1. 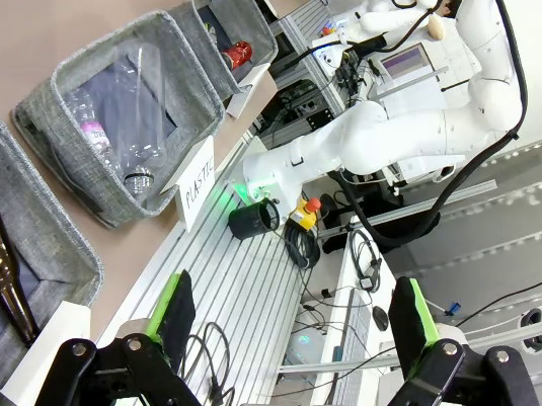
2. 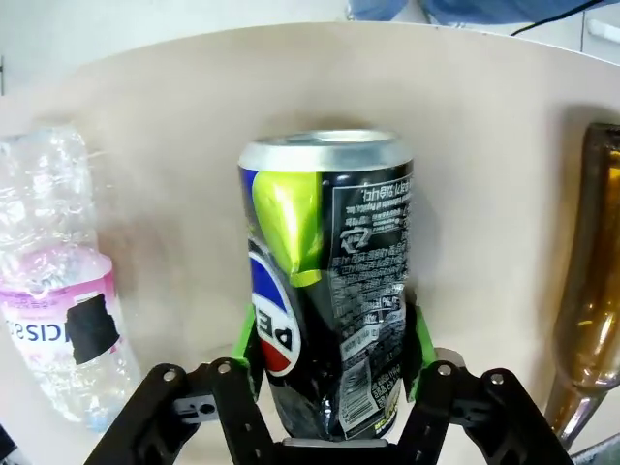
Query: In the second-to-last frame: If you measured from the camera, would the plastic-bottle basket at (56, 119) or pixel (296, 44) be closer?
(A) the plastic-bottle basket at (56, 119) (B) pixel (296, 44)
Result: A
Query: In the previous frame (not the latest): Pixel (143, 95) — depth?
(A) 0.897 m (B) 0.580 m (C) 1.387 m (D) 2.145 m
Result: B
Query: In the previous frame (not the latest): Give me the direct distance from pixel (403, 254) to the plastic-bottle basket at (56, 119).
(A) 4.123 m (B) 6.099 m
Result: A
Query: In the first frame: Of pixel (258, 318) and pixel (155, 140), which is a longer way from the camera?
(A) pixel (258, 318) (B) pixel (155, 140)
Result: A
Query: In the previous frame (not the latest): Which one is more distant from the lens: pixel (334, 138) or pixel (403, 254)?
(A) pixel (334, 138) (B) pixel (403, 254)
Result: B
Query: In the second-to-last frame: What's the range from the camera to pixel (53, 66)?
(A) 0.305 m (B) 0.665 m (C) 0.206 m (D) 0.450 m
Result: D
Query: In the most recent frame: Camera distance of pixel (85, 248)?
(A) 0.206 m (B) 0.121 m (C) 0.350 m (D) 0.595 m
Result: B
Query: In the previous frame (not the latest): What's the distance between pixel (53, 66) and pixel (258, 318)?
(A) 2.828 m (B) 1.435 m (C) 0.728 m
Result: C
